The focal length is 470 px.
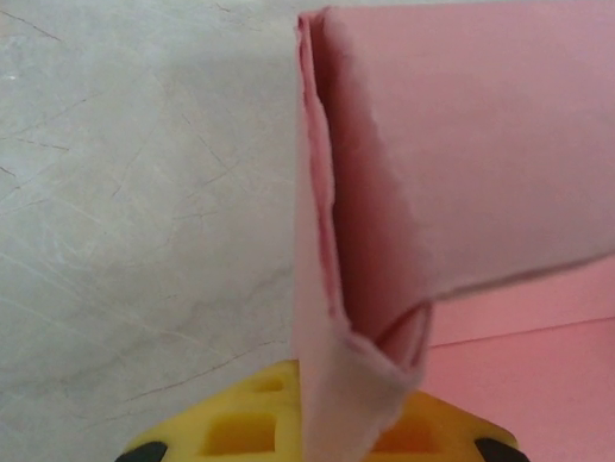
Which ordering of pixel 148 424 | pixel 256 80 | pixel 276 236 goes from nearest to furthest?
pixel 148 424 → pixel 276 236 → pixel 256 80

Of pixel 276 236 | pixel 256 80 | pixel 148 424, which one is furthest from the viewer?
pixel 256 80

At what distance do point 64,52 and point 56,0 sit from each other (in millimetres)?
26

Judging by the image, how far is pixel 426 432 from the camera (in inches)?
2.67

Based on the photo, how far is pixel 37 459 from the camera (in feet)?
0.384

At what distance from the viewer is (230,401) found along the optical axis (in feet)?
0.248

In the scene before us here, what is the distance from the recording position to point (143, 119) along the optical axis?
0.157 meters

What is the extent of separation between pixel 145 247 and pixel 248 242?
0.100 ft

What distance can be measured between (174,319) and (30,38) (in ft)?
0.379

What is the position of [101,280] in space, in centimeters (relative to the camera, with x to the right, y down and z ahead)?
(-5.9, 1.4, 13.5)

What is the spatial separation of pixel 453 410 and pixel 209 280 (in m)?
0.085

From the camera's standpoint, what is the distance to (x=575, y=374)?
0.137m

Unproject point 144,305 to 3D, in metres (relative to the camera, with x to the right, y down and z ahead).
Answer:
(-0.046, 0.021, 0.134)

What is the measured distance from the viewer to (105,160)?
150 millimetres

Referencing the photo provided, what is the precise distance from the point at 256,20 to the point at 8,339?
13.7 centimetres

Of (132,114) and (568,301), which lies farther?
(132,114)

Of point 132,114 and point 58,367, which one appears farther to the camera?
point 132,114

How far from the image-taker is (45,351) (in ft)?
0.415

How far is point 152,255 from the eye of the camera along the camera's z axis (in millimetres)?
140

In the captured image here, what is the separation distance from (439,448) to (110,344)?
0.098 meters

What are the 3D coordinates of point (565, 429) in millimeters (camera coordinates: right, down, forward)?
(72, 55, 130)

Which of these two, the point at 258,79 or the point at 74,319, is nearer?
the point at 74,319

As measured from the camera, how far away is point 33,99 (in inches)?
6.09
